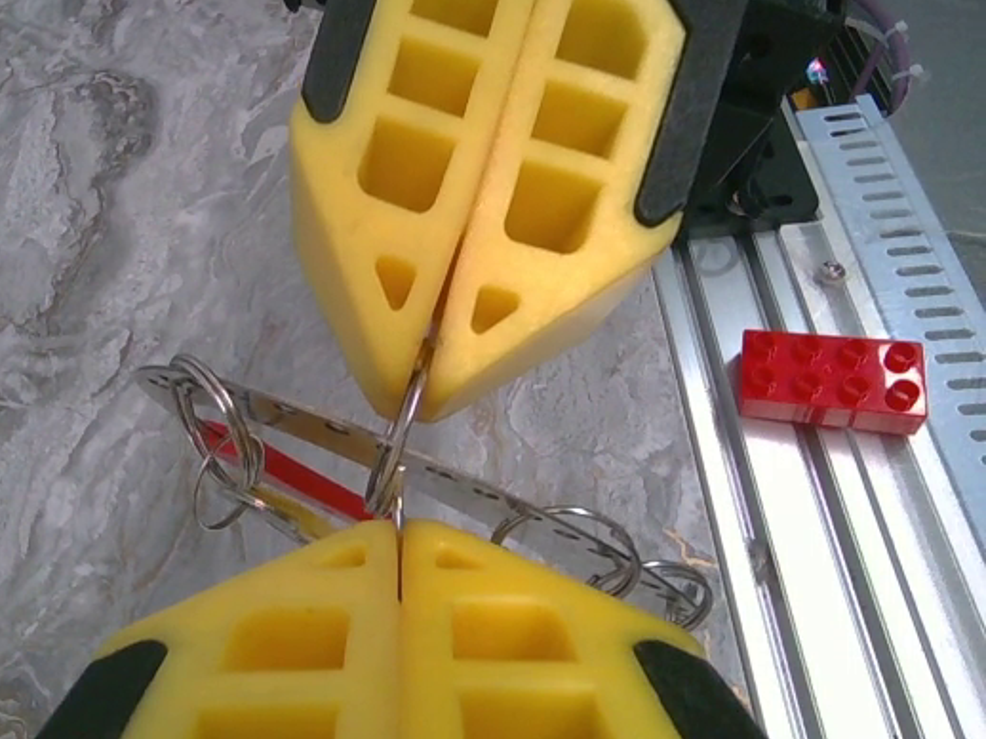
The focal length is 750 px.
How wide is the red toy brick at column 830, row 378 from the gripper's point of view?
3.6 cm
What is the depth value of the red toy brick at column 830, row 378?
29.2 cm
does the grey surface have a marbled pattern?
yes, it does
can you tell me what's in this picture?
two yellow-fingered grippers hold metal rings above a grey marbled surface, with a perforated metal strip and more rings below and a red toy brick on a metal rail at the right.
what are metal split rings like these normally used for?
holding keys together
